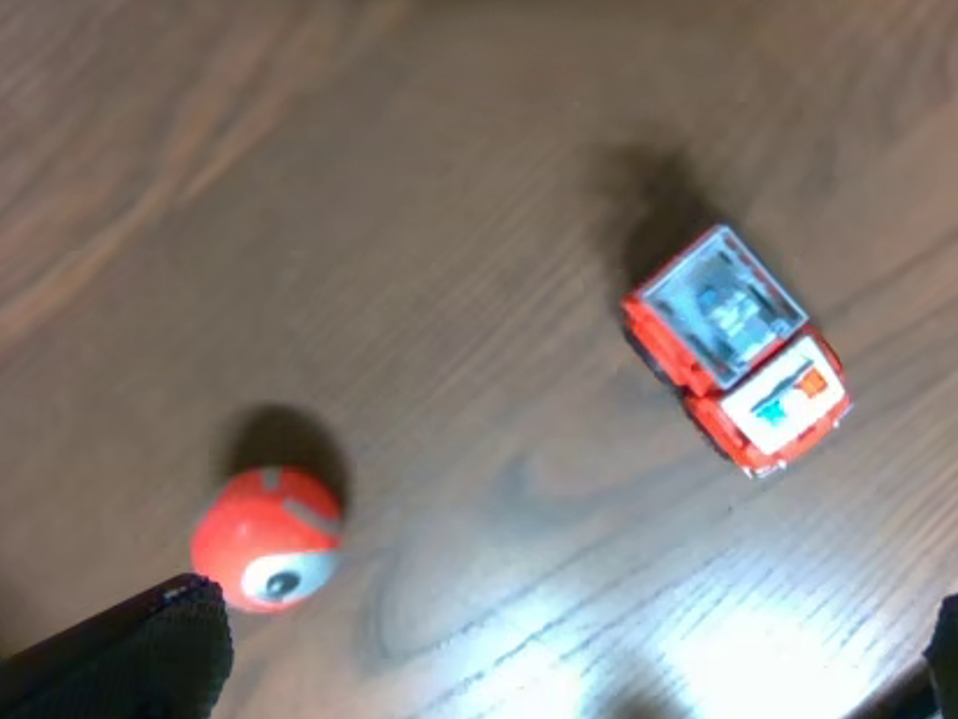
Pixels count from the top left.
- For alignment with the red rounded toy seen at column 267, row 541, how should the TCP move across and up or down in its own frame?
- Left 4.7 in, down 4.4 in.
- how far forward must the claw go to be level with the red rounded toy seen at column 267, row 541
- Approximately 6.5 in.
